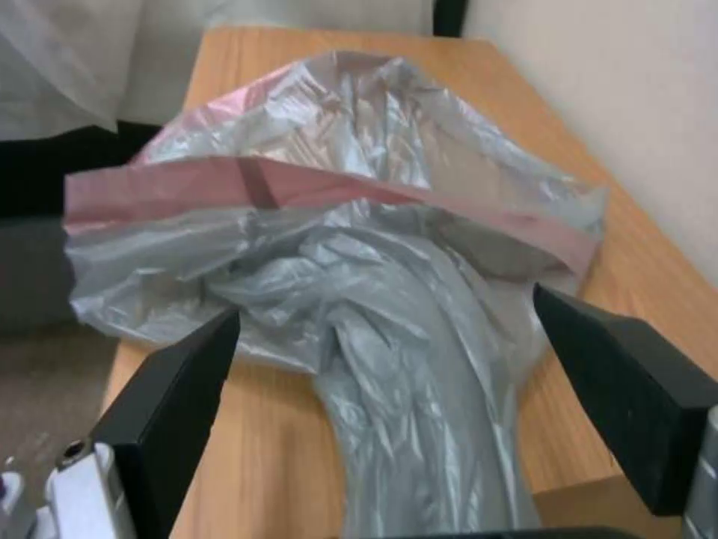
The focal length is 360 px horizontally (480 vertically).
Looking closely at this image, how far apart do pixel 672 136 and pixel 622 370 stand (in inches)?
11.18

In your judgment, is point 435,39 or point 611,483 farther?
point 435,39

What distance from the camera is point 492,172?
0.29 meters

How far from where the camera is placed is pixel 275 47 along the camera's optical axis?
1.249 ft

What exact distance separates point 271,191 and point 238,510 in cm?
11.4

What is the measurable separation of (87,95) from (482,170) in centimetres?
41.8

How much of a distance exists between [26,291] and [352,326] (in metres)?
0.80

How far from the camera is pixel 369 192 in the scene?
0.19m

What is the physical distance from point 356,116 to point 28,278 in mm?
713

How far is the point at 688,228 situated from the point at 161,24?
564mm

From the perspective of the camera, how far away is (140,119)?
1.608ft

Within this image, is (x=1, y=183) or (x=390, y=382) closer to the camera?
(x=390, y=382)

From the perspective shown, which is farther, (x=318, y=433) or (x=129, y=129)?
(x=129, y=129)

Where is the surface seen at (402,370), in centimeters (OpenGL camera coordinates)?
(1.6, -2.7, -13.4)

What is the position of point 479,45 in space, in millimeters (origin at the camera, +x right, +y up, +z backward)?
(152, 217, -460)

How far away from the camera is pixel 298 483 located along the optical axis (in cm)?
14.4

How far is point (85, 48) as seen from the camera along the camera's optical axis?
371mm

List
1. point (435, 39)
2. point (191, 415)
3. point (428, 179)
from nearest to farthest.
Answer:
1. point (191, 415)
2. point (428, 179)
3. point (435, 39)

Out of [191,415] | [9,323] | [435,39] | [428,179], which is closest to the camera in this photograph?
[191,415]

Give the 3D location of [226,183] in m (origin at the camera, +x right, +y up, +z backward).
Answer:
(-0.070, 0.035, -0.192)

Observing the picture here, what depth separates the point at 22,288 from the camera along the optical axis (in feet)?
2.16

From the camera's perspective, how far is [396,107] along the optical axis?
304 mm

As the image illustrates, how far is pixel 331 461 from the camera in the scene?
0.15 metres
